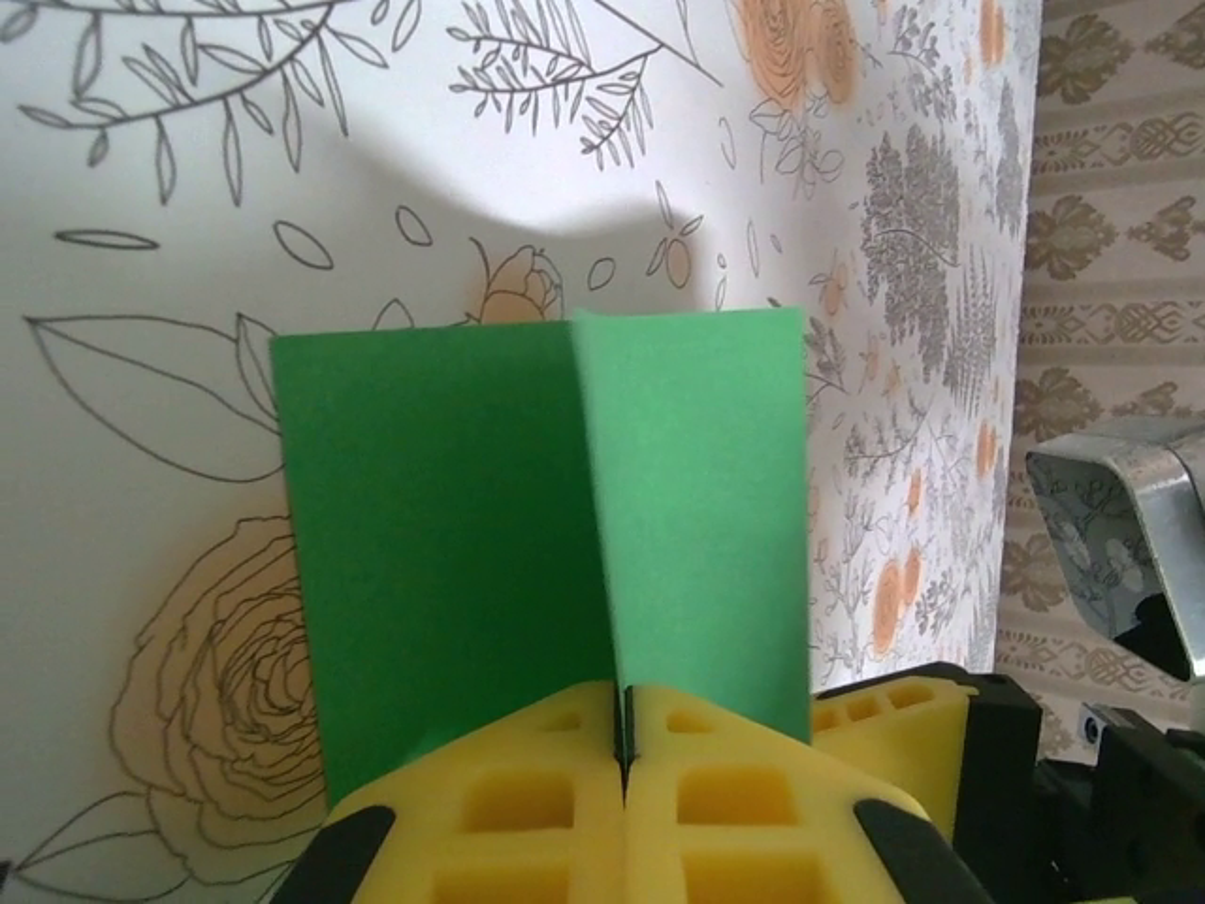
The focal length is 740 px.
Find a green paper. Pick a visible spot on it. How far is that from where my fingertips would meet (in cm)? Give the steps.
Where the fingertips would meet: pixel (623, 721), depth ≈ 9.4 cm
Green paper: pixel (441, 503), depth ≈ 8.8 cm
Forward = object depth − fingertip depth = 8.8 − 9.4 = -0.6 cm
Right of the fingertips ≈ -2.2 cm
Down from the fingertips ≈ -2.8 cm
Total distance = √(forward² + right² + down²) = √((-0.6)² + (-2.2)² + (-2.8)²) = 3.6 cm
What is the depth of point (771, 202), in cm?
17.5
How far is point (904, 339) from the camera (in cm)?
28.8
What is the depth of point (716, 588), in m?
0.104
